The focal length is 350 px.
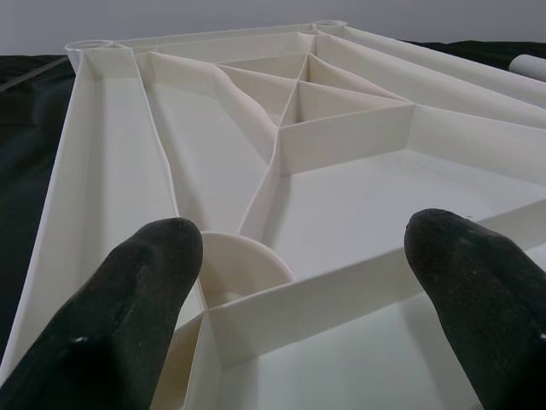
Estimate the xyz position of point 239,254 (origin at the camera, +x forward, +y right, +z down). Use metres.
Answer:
(0.126, -0.014, 0.018)

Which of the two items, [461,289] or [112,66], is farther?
[112,66]

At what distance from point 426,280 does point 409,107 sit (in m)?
0.18

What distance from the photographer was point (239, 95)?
0.27m

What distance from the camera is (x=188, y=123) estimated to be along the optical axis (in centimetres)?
27.4

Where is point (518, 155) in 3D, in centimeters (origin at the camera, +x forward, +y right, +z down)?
(20.3, 14.3, -2.9)

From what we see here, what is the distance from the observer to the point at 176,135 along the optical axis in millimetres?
256

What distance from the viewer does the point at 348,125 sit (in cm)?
22.5

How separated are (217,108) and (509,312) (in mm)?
277

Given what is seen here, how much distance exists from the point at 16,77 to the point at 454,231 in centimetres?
49.4

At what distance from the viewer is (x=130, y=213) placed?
0.564ft

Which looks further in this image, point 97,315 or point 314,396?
point 314,396

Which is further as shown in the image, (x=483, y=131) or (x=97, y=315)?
(x=483, y=131)

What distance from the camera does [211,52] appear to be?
41.1cm

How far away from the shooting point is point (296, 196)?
195 mm

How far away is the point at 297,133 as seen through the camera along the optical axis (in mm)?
213

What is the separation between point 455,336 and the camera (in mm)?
79

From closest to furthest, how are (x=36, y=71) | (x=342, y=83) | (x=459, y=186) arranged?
(x=459, y=186)
(x=342, y=83)
(x=36, y=71)

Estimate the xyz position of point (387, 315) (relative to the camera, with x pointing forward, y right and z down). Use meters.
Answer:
(0.129, 0.042, 0.042)

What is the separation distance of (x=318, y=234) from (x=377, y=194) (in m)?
0.05

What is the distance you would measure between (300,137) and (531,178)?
0.14 meters

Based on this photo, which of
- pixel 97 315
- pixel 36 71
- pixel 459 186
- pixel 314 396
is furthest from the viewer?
pixel 36 71
